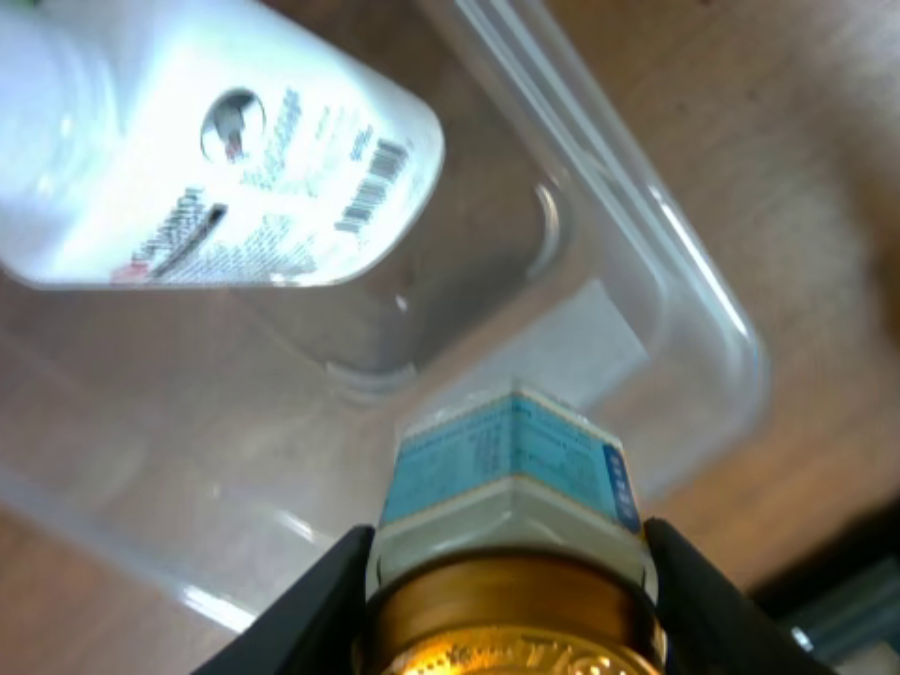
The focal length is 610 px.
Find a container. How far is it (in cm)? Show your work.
Pixel: (179, 420)
Edges: (22, 514), (641, 155)
Apparent size = √((641 − 22)² + (514 − 155)²) = 716 px
Physical size ≈ 27.1 cm
Distance from the camera = focal length × physical size / apparent size = 610 × 27.1 / 716 = 23.1 cm
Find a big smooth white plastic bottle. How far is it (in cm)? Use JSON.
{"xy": [169, 149], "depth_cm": 9.7}
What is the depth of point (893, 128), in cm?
21.2
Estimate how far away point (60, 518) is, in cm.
24.0
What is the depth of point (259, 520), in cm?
25.3
